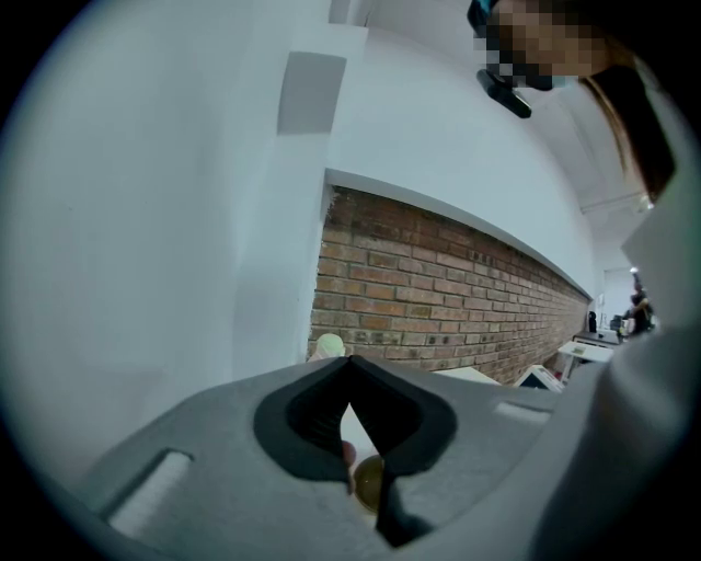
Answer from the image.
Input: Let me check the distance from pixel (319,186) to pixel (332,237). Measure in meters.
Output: 0.205 meters
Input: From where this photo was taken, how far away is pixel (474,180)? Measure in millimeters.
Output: 510 millimeters
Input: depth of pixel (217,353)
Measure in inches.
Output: 11.1 inches
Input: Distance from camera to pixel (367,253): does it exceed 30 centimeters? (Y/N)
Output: Y
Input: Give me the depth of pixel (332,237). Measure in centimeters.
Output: 57.1 centimeters
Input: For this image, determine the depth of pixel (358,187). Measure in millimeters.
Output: 514 millimeters
